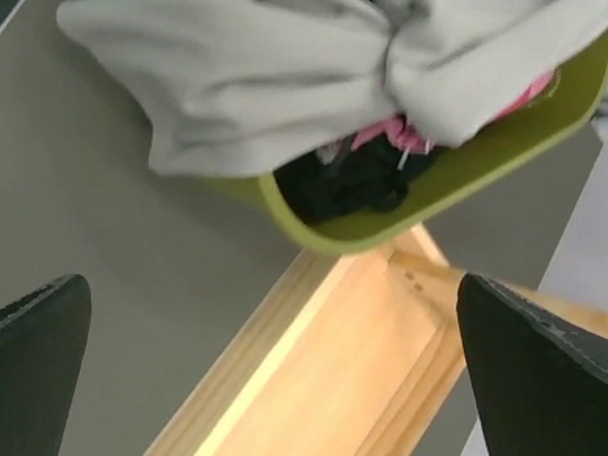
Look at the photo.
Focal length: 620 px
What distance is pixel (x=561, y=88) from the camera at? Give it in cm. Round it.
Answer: Pixel (x=561, y=88) sits about 55 centimeters away.
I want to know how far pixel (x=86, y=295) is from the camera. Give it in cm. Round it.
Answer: About 15 centimeters from the camera.
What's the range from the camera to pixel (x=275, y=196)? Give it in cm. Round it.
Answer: Looks like 34 centimeters.
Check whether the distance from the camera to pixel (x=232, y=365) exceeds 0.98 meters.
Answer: No
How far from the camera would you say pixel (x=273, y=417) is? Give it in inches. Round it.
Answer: 23 inches, roughly.
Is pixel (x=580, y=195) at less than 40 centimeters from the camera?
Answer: No
